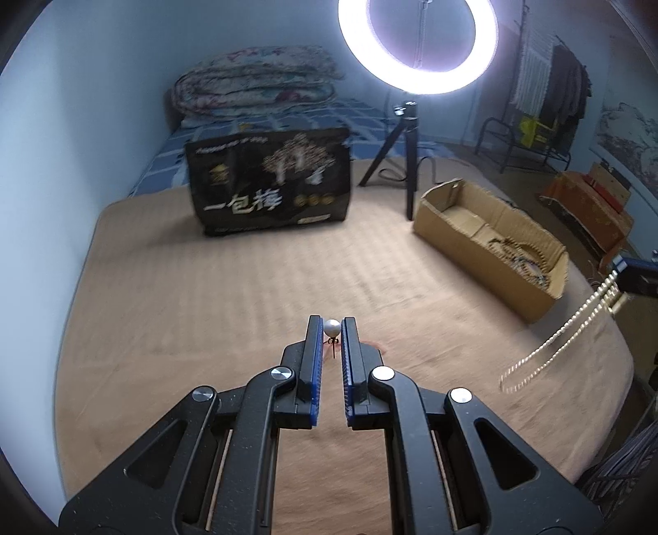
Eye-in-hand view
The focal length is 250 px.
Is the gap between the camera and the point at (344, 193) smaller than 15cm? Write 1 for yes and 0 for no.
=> 0
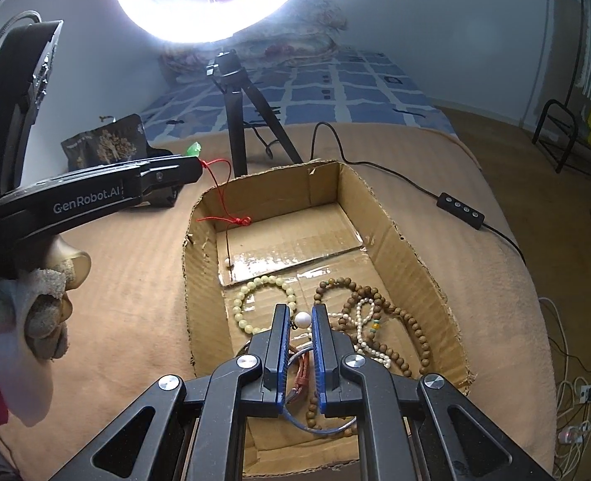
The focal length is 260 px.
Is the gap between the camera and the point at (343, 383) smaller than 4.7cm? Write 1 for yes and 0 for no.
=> 0
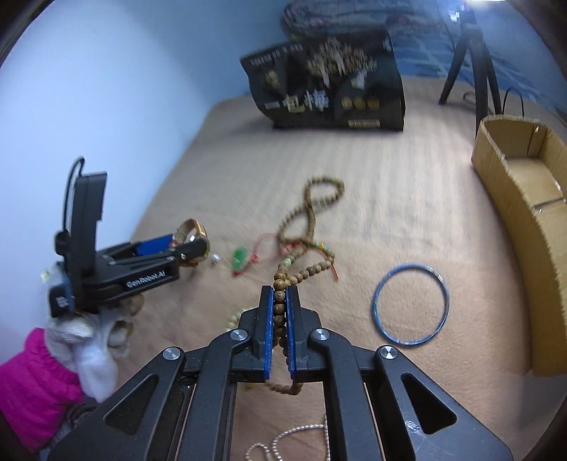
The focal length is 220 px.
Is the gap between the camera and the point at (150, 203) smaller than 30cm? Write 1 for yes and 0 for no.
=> 0
